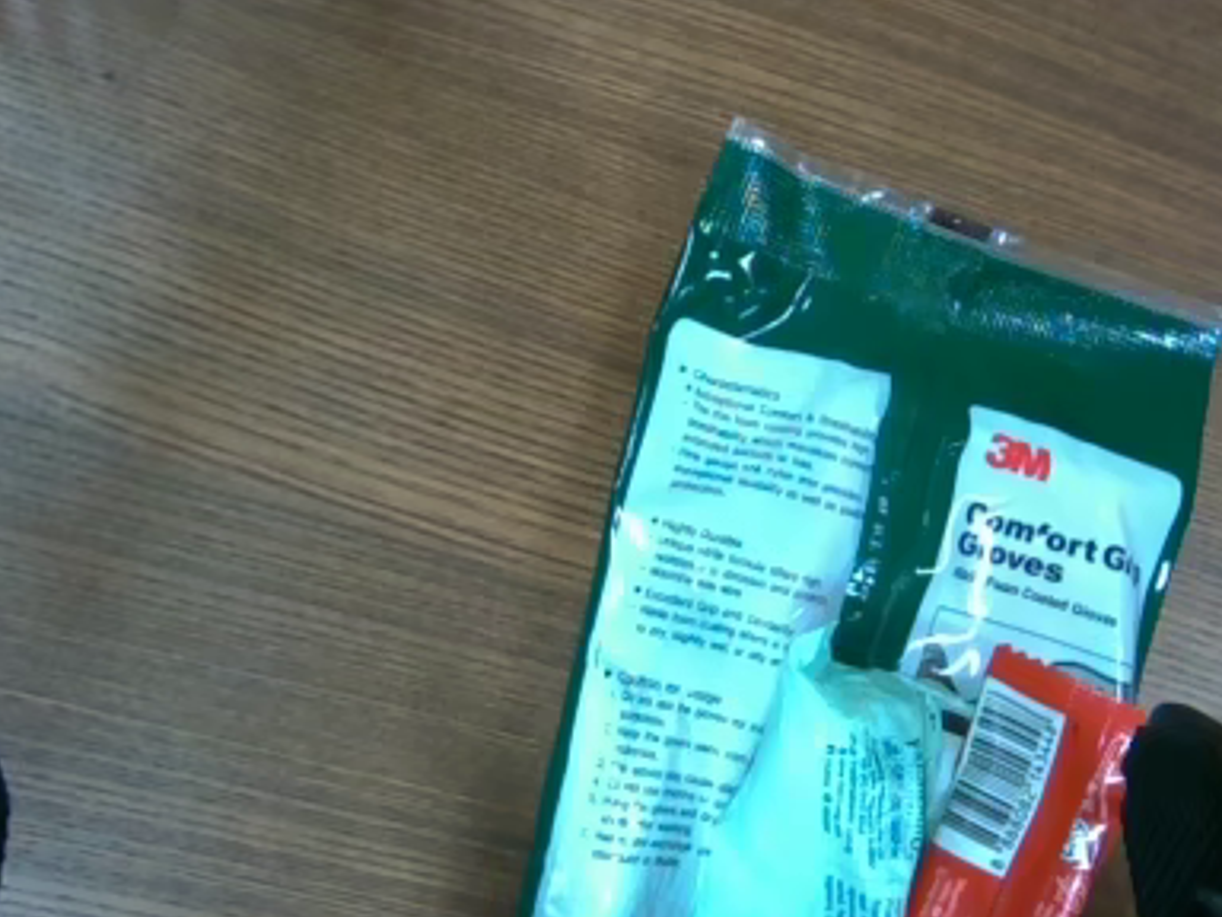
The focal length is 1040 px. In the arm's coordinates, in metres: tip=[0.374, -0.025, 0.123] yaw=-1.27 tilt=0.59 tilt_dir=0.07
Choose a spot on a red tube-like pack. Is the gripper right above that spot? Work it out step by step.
Red tube-like pack: pixel (1035, 807)
Where the gripper would land: (493, 631)
Gap right in the picture ~ 0.095 m
Gap up in the picture ~ -0.026 m
Picture right, in the arm's axes = (cos(yaw), sin(yaw)) = (cos(-1.27), sin(-1.27)) = (0.296, -0.955)
Picture up, in the arm's axes = (-sin(yaw), cos(yaw)) = (0.955, 0.296)
Move = gap right * picture right + gap up * picture up = 0.095 * (0.296, -0.955) + (-0.026) * (0.955, 0.296) = (0.003, -0.098) m
Target = tip + move = (0.374, -0.025) + (0.003, -0.098) = (0.377, -0.123) m
Distance to move = sqrt(0.003**2 + (-0.098)**2) = 0.098 m
Lined up (within 0.02 m)? 0.098 >= 0.02, so no
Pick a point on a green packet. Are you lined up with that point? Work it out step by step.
Green packet: pixel (914, 456)
Where the gripper would land: (493, 631)
Gap right in the picture ~ 0.091 m
Gap up in the picture ~ 0.040 m
Picture right, in the arm's axes = (cos(yaw), sin(yaw)) = (cos(-1.27), sin(-1.27)) = (0.296, -0.955)
Picture up, in the arm's axes = (-sin(yaw), cos(yaw)) = (0.955, 0.296)
Move = gap right * picture right + gap up * picture up = 0.091 * (0.296, -0.955) + 0.040 * (0.955, 0.296) = (0.065, -0.075) m
Target = tip + move = (0.374, -0.025) + (0.065, -0.075) = (0.439, -0.100) m
Distance to move = sqrt(0.065**2 + (-0.075)**2) = 0.099 m
Lined up (within 0.02 m)? 0.099 >= 0.02, so no
